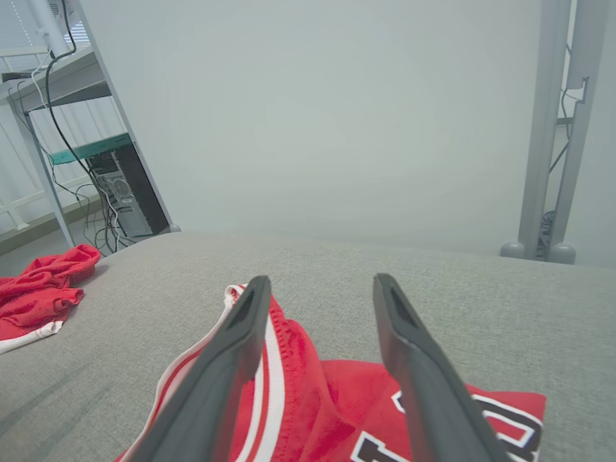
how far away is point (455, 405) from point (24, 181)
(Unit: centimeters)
288.6 centimeters

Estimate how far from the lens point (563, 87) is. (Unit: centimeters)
44.9 centimeters

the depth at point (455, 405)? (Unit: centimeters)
6.1 centimeters

